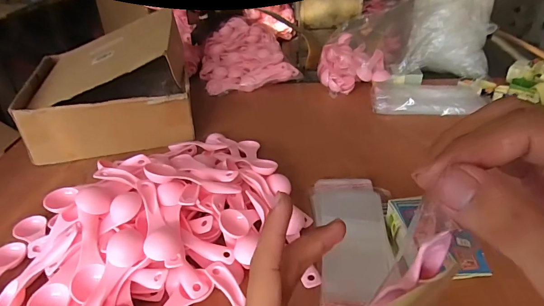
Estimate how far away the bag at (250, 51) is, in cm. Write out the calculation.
Edges: (199, 75), (301, 75)
True span ≈ 26.0 cm
Span in pixels = 301 - 199 = 102 px
Focal length ≈ 360 px
Distance = focal length * true span / span in pixels = 360 * 26.0 / 102 = 91.8 cm
